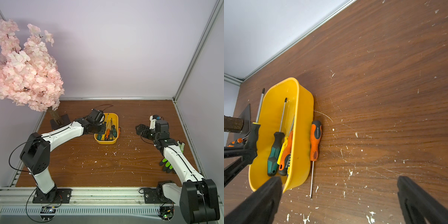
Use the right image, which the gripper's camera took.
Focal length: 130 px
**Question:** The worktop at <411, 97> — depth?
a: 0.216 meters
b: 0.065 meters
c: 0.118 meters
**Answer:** a

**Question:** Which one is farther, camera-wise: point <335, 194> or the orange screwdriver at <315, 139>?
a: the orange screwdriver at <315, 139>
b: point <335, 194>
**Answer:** a

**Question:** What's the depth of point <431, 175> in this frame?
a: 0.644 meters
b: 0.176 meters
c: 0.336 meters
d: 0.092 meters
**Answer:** b

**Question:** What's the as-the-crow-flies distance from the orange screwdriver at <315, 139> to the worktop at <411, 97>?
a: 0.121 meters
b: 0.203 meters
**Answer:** b

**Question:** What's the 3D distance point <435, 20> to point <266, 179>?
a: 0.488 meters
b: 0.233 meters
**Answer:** a

